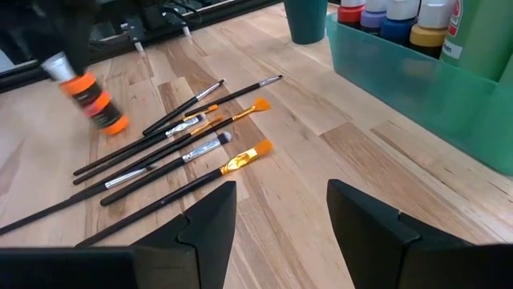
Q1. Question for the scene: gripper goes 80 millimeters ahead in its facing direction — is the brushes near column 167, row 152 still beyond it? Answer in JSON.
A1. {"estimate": true}

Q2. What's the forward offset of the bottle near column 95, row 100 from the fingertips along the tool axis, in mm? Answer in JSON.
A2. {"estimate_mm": 195}

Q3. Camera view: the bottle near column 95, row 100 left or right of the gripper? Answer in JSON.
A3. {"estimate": "left"}

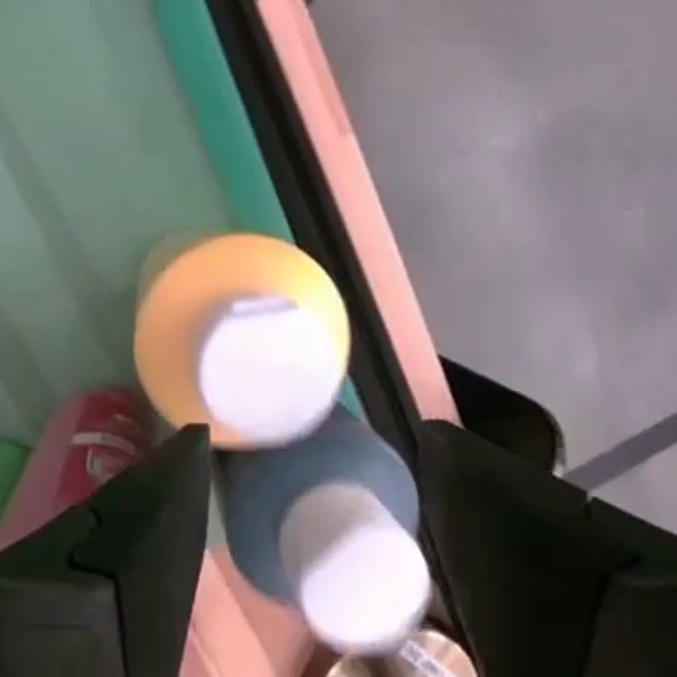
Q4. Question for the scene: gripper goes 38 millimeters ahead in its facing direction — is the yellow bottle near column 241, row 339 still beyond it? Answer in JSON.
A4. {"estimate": false}

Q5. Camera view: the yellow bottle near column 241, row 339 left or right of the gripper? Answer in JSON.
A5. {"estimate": "left"}

